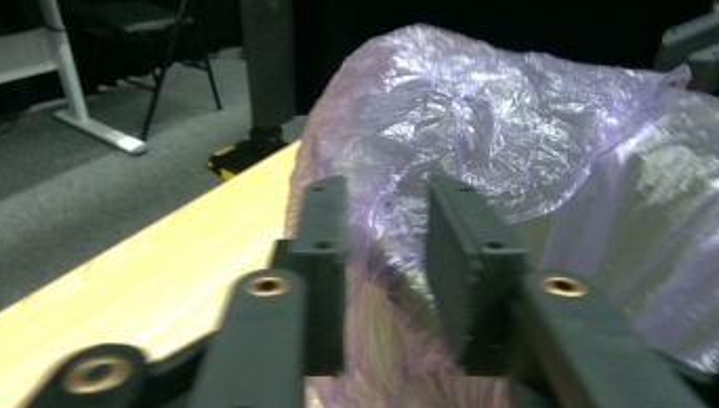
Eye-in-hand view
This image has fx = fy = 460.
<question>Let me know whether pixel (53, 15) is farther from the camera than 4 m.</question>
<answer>no</answer>
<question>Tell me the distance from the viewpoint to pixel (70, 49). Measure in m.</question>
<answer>approximately 1.72 m</answer>
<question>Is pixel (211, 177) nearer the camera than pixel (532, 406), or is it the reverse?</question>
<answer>pixel (532, 406)</answer>
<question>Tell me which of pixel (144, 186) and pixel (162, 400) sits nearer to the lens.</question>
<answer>pixel (162, 400)</answer>
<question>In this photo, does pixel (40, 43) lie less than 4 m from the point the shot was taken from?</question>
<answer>yes</answer>
